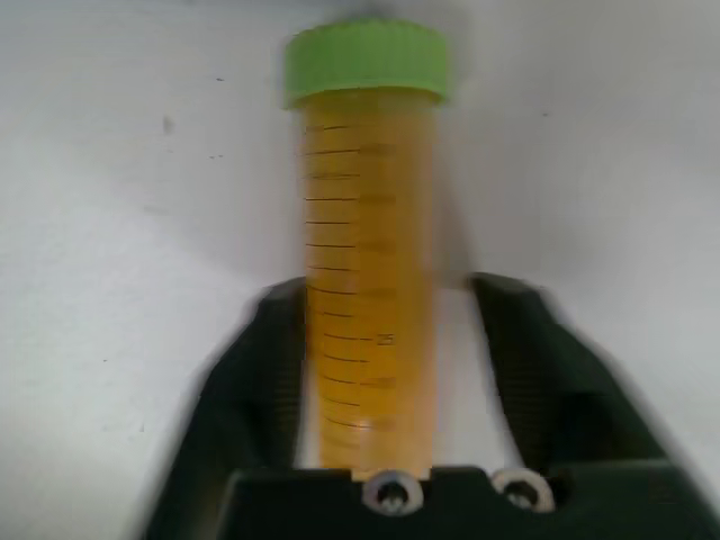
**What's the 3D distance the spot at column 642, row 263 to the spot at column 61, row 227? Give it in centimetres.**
14.9 cm or so.

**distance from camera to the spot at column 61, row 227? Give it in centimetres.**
Its depth is about 11.5 cm.

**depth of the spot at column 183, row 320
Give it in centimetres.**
About 11.8 cm.

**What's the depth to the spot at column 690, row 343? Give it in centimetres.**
About 11.4 cm.

